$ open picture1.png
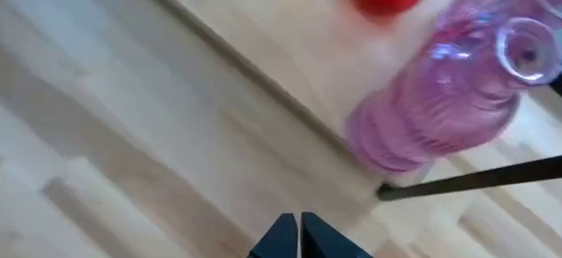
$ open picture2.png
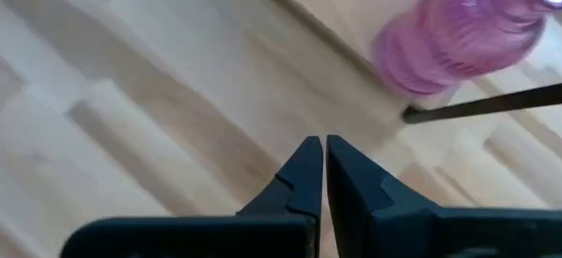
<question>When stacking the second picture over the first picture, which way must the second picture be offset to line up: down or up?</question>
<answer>down</answer>
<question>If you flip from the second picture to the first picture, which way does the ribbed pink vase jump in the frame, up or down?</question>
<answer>down</answer>
